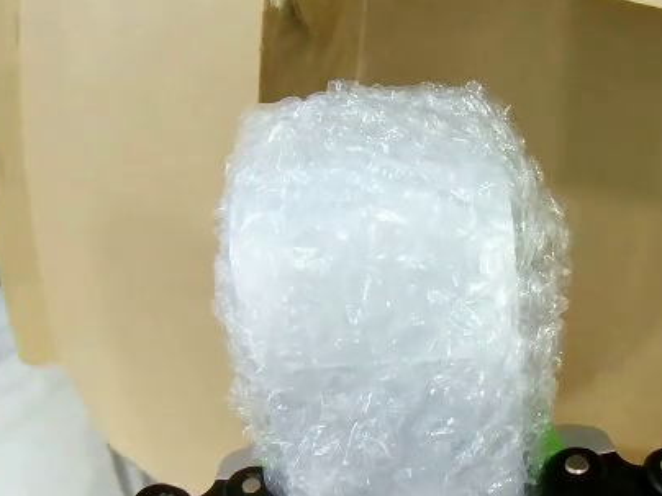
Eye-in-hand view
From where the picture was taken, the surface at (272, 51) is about 0.153 m away.
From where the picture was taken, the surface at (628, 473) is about 0.098 m away.
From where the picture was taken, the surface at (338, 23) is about 0.193 m away.
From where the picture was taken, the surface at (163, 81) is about 0.168 m away.
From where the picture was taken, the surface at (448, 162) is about 0.091 m away.
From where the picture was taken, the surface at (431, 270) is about 0.089 m away.
